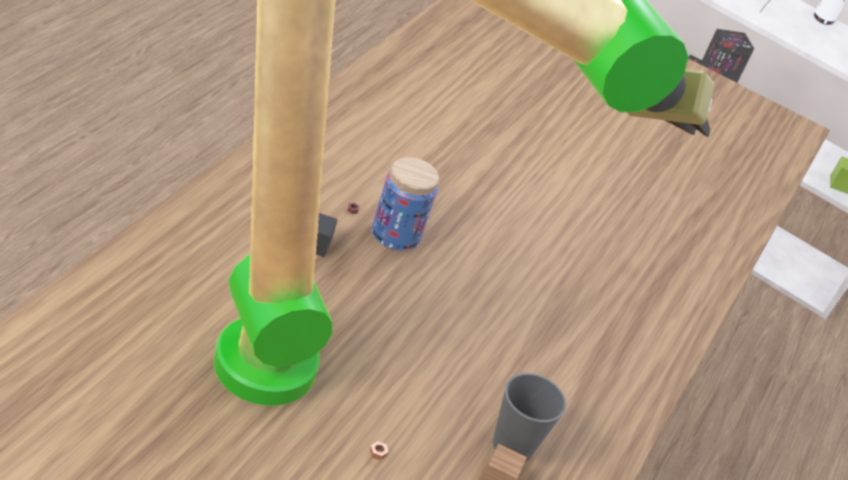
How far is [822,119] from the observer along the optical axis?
3859mm

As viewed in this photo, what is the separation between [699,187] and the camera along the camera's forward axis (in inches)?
85.60

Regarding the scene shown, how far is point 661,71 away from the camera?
1.319 m

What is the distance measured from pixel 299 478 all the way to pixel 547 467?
0.325 meters

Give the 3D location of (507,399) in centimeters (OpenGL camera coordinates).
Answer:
(10.2, -19.5, -154.6)

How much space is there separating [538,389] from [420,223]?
0.341 metres

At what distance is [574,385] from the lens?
173.2 centimetres

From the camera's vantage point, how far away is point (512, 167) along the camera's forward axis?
207.8cm

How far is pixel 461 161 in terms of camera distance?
2.055 m

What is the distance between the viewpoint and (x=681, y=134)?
7.507 ft

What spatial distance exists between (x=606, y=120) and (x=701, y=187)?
21.3 cm

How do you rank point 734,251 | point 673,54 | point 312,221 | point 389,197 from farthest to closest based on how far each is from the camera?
point 734,251 > point 389,197 > point 312,221 > point 673,54

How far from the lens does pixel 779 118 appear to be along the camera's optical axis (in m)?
2.421

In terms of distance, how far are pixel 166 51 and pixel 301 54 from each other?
2251 mm

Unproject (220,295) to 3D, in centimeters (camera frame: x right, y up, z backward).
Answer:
(-27.2, -7.4, -168.9)

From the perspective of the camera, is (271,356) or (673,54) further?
(271,356)

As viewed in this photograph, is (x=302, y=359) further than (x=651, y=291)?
No
